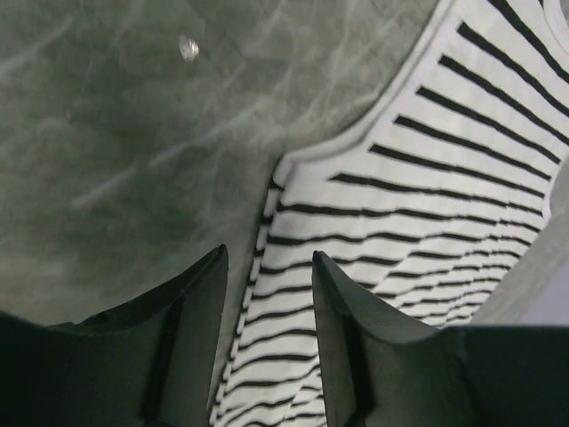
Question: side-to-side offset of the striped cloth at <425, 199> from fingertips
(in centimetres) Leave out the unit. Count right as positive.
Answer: 10.6

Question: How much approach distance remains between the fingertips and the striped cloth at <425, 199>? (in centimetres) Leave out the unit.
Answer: 8.6

